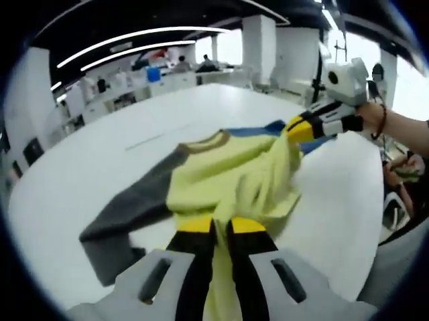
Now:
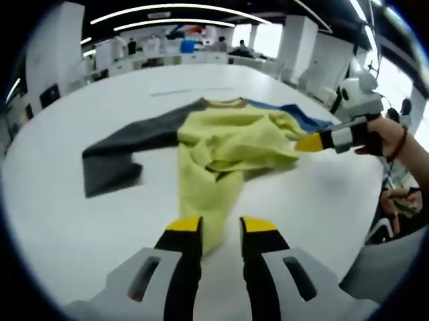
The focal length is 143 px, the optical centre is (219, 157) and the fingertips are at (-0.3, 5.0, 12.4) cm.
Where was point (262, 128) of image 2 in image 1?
[256, 167]
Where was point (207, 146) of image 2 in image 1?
[203, 211]
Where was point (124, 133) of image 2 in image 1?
[112, 211]
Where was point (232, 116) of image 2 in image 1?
[218, 161]
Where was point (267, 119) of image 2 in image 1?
[257, 152]
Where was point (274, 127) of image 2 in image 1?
[268, 160]
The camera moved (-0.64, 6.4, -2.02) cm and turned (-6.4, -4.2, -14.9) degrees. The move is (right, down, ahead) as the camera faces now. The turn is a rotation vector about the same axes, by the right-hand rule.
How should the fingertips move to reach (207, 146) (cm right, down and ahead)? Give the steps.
Same point in image 1: (203, 211)
Lens distortion: too large to triangulate
Depth ≈ 18.3 cm
Right of the camera = (x − centre x) × depth ÷ focal length = (207 − 219) × 18.3 ÷ 143 = -1.5 cm
Down from the camera = (y − centre y) × depth ÷ focal length = (146 − 157) × 18.3 ÷ 143 = -1.4 cm
From the fingertips = (right, down, depth) − fingertips = (-1.5, -1.4, 18.3) − (-0.3, 5.0, 12.4) = (-1.2, -6.4, 5.9) cm
Between the fingers? no
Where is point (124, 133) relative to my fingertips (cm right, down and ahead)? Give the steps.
Same point in image 1: (112, 211)
Lens distortion: too large to triangulate
Depth ≈ 21.0 cm
Right of the camera ≈ -16.9 cm
Down from the camera ≈ -4.3 cm
From the fingertips = (right, down, depth) − fingertips = (-16.9, -4.3, 21.0) − (-0.3, 5.0, 12.4) = (-16.6, -9.3, 8.6) cm
Between the fingers? no
